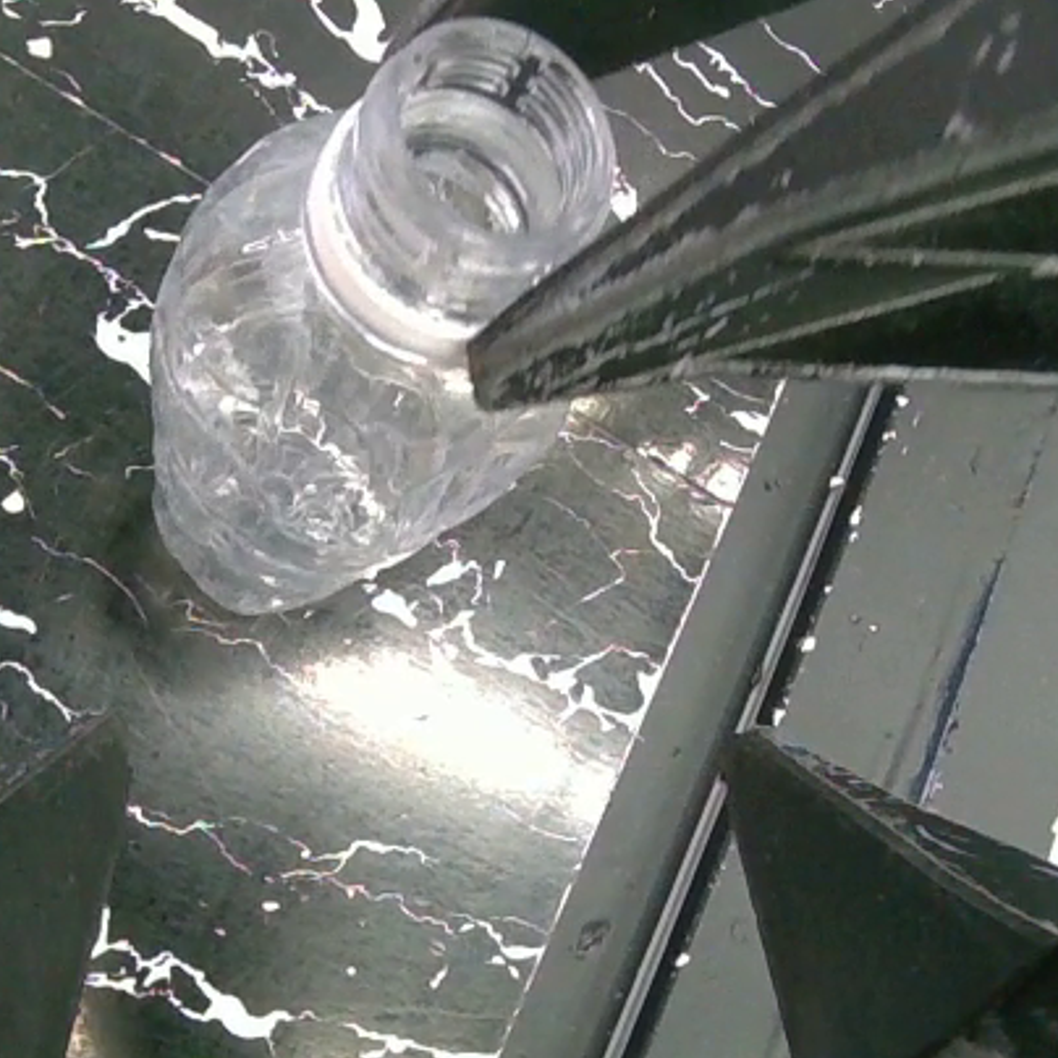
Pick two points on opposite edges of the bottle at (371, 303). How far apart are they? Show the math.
Real size: about 6.0 cm
Edges: (264, 143), (499, 496)
Size in the image = sqrt((499 - 264)^2 + (496 - 143)^2) = 424 px
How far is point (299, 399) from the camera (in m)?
0.135
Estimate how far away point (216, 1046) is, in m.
0.280
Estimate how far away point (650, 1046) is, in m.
0.315
